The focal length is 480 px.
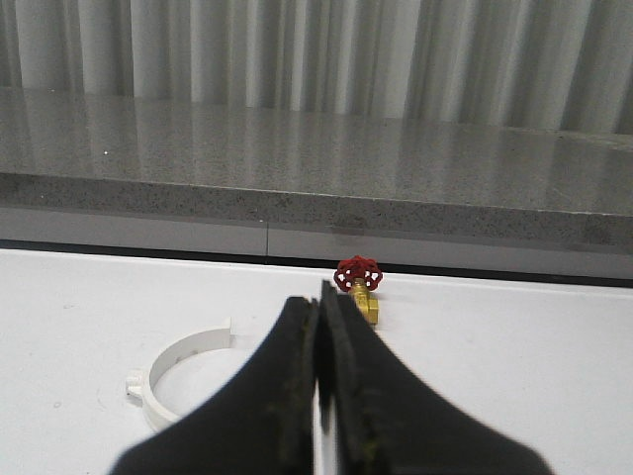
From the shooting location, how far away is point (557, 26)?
3.582 ft

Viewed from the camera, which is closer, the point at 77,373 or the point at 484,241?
the point at 77,373

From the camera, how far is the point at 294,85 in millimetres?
1119

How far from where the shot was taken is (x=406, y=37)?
107.3 cm

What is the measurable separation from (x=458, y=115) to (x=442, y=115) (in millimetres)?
38

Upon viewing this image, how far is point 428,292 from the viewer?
55.9cm

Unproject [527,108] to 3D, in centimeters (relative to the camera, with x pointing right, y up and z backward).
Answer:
(50.1, 25.5, -116.4)

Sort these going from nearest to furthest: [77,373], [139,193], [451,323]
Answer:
[77,373] → [451,323] → [139,193]

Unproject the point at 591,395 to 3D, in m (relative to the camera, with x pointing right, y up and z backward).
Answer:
(0.231, -0.151, -0.411)

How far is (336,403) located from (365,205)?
48.8 cm

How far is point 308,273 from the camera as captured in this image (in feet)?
1.91

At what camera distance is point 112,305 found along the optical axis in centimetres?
49.3

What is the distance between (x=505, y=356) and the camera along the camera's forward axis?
45.5 cm

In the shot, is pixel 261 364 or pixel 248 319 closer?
pixel 261 364

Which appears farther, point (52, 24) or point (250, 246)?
point (52, 24)

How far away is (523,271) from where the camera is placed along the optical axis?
1.988 feet

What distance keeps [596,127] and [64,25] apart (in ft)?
4.14

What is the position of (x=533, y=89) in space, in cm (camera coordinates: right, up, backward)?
(50.9, 29.6, -115.0)

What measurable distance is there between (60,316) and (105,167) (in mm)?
202

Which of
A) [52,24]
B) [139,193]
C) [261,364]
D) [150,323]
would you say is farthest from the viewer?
[52,24]

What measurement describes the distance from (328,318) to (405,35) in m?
1.07

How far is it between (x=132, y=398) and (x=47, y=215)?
30.8 cm

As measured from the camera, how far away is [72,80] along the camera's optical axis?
3.801 feet
